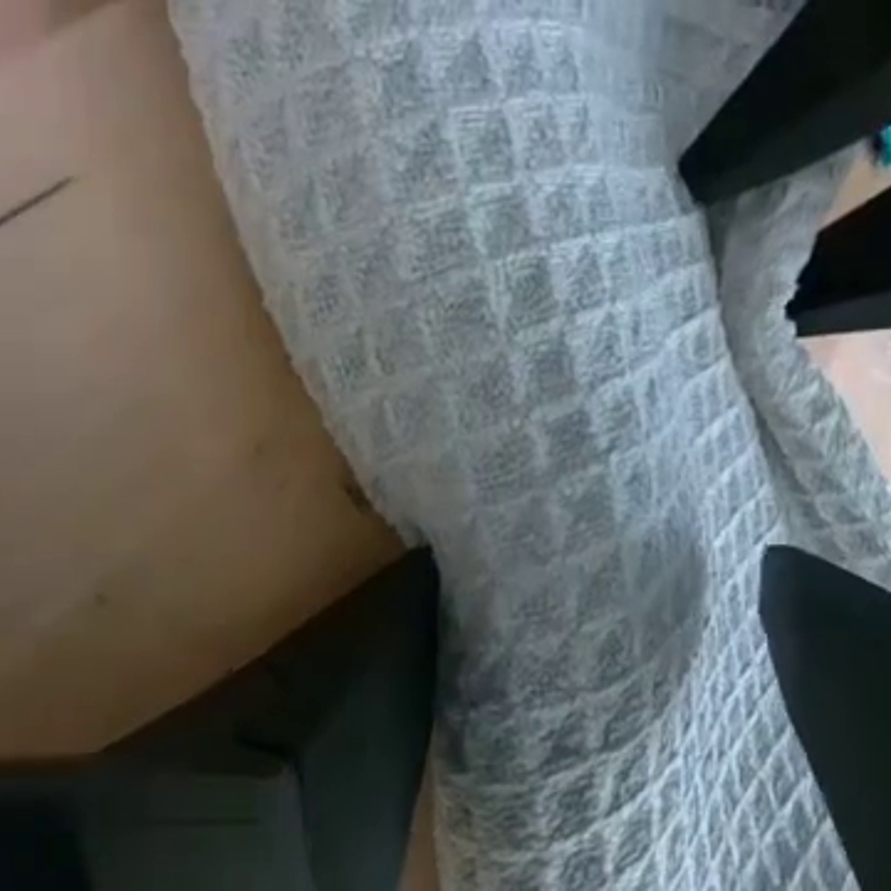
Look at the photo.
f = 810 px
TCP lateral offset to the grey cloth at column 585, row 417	left 0.006 meters
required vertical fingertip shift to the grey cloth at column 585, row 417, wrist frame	up 0.025 meters
